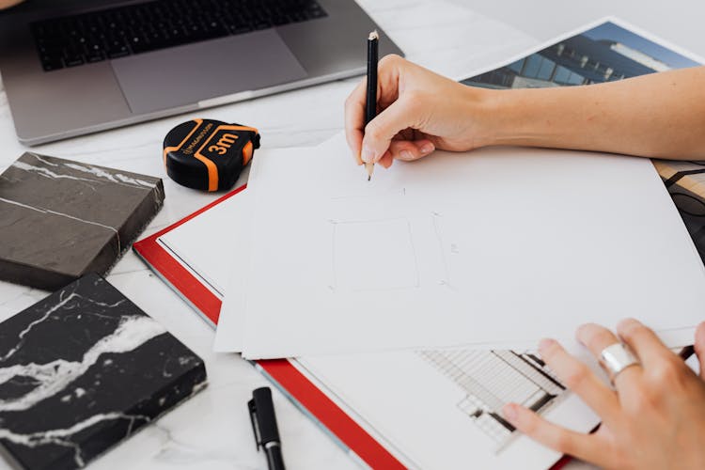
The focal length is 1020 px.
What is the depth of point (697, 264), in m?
0.711
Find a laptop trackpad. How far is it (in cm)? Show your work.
Location: (205, 70)
Edges: (120, 86), (295, 57)
Size in pixels = sqrt((295 - 120)**2 + (86 - 57)**2) = 177 px
Actual size ~ 15.6 cm
Depth = focal length * actual size / size in pixels = 1020 * 15.6 / 177 = 89.9 cm
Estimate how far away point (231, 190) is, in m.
0.785
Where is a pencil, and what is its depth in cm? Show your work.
Location: (372, 86)
Edges: (368, 179), (374, 32)
Size in pixels = sqrt((374 - 368)**2 + (179 - 32)**2) = 147 px
Actual size ~ 10.9 cm
Depth = focal length * actual size / size in pixels = 1020 * 10.9 / 147 = 75.6 cm
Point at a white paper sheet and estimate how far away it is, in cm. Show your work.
Location: (242, 260)
Edges: (221, 351), (268, 151)
Size in pixels = sqrt((268 - 221)**2 + (351 - 151)**2) = 205 px
Actual size ~ 14.0 cm
Depth = focal length * actual size / size in pixels = 1020 * 14.0 / 205 = 69.7 cm
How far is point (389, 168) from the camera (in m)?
0.792
